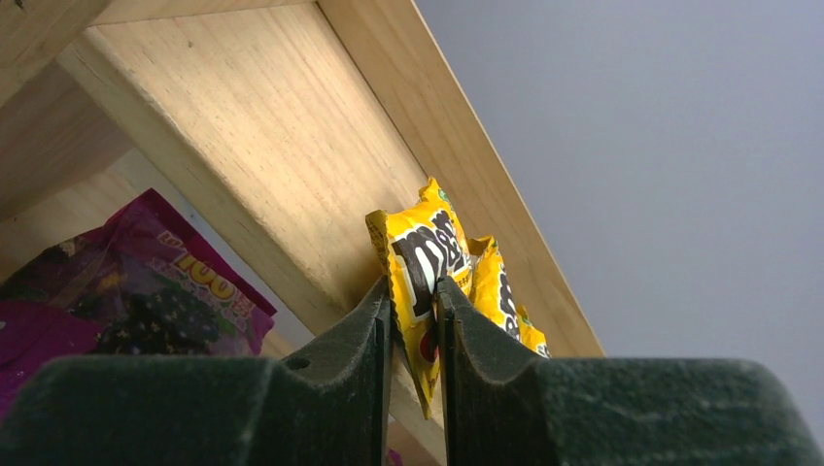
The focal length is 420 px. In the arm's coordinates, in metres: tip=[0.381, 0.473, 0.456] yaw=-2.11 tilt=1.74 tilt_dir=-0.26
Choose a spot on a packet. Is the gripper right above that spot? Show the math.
Packet: at (419, 238)
Going straight down, the gripper lands at: (373, 303)
Offset right in the picture ≈ -0.012 m, ignoring height (the point only appears right of the landing spot because of the viewpoint)
Offset up in the picture ≈ 0.006 m
Picture right, in the arm's axes = (cos(yaw), sin(yaw)) = (cos(-2.11), sin(-2.11)) = (-0.513, -0.858)
Picture up, in the arm's axes = (-sin(yaw), cos(yaw)) = (0.858, -0.513)
Move = offset right × picture right + offset up × picture up = -0.012 × (-0.513, -0.858) + 0.006 × (0.858, -0.513) = (0.011, 0.007) m
Goal = tip + move = (0.381, 0.473) + (0.011, 0.007) = (0.392, 0.480) m
Distance to move = √(0.011² + 0.007²) = 0.013 m
Lined up (within 0.02 m)? 0.013 < 0.02, so yes
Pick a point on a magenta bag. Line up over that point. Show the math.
Magenta bag: at (132, 290)
Going straight down, the gripper lands at: (373, 303)
Offset right in the picture ≈ -0.037 m
Offset up in the picture ≈ 0.057 m
Picture right, in the arm's axes = (cos(yaw), sin(yaw)) = (cos(-2.11), sin(-2.11)) = (-0.513, -0.858)
Picture up, in the arm's axes = (-sin(yaw), cos(yaw)) = (0.858, -0.513)
Move = offset right × picture right + offset up × picture up = -0.037 × (-0.513, -0.858) + 0.057 × (0.858, -0.513) = (0.068, 0.003) m
Goal = tip + move = (0.381, 0.473) + (0.068, 0.003) = (0.449, 0.476) m
Distance to move = √(0.068² + 0.003²) = 0.068 m
Already lined up (within 0.02 m)? 0.068 ≥ 0.02, so no
